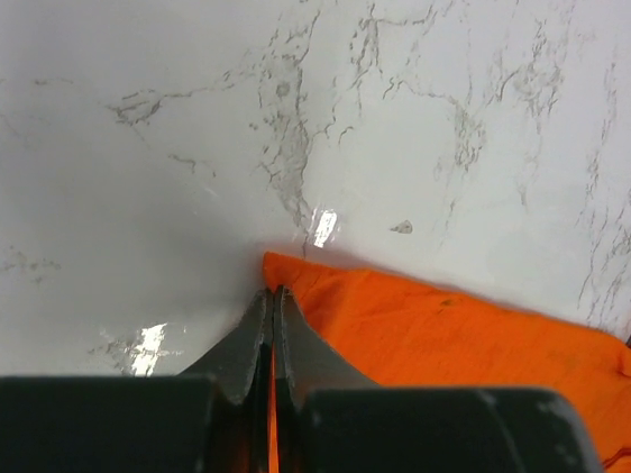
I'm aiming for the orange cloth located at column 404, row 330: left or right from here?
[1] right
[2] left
1
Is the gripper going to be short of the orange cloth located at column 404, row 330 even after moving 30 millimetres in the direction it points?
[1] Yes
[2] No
2
